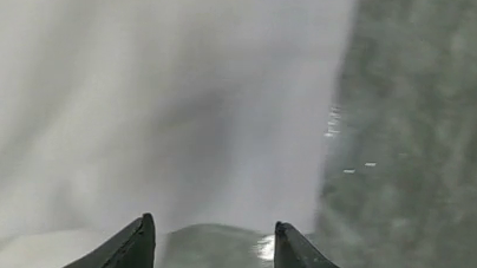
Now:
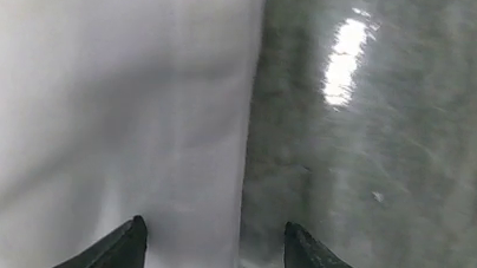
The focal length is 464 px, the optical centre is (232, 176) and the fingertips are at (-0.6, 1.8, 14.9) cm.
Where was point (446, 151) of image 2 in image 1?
[447, 129]
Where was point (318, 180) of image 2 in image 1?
[365, 138]
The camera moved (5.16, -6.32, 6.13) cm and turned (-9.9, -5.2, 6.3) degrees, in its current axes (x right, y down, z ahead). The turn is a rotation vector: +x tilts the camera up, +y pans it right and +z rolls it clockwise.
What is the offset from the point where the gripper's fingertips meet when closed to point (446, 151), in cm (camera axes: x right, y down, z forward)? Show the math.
Same point in image 1: (447, 129)
Lens distortion: small
Corrected for the turn = (447, 129) rotated by (9.9, 5.2, -6.3) degrees = (499, 13)
Parallax in y = 13 − 151 = -138 px
Pixels from centre = 13 − 176 = -163 px
Depth = (focal length × move down − pixels from centre × move ahead) / parallax = (464 × (-6.32) − (-163) × 6.13) / (-138) = (-2932.48 − (-999.19)) / (-138) = -1933.29 / (-138) = 14.0 cm
Right of the camera = (x − centre x) × depth / focal length = (446 − 232) × 14.0 / 464 = 6.5 cm
Down from the camera = (y − centre y) × depth / focal length = (151 − 176) × 14.0 / 464 = -0.8 cm
From the fingertips = (right, down, depth) − fingertips = (6.5, -0.8, 14.0) − (-0.6, 1.8, 14.9) = (7.1, -2.6, -0.9) cm
Would closing now pinch that exact spot? no
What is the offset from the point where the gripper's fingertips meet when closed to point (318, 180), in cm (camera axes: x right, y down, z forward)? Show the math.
Same point in image 1: (365, 138)
Lens distortion: small
Corrected for the turn = (365, 138) rotated by (9.9, 5.2, -6.3) degrees = (407, 35)
Parallax in y = 35 − 180 = -145 px
Pixels from centre = 35 − 176 = -141 px
Depth = (focal length × move down − pixels from centre × move ahead) / parallax = (464 × (-6.32) − (-141) × 6.13) / (-145) = (-2932.48 − (-864.33)) / (-145) = -2068.15 / (-145) = 14.3 cm
Right of the camera = (x − centre x) × depth / focal length = (318 − 232) × 14.3 / 464 = 2.7 cm
Down from the camera = (y − centre y) × depth / focal length = (180 − 176) × 14.3 / 464 = 0.1 cm
From the fingertips = (right, down, depth) − fingertips = (2.7, 0.1, 14.3) − (-0.6, 1.8, 14.9) = (3.3, -1.7, -0.6) cm
Would closing now pinch that exact spot? maybe
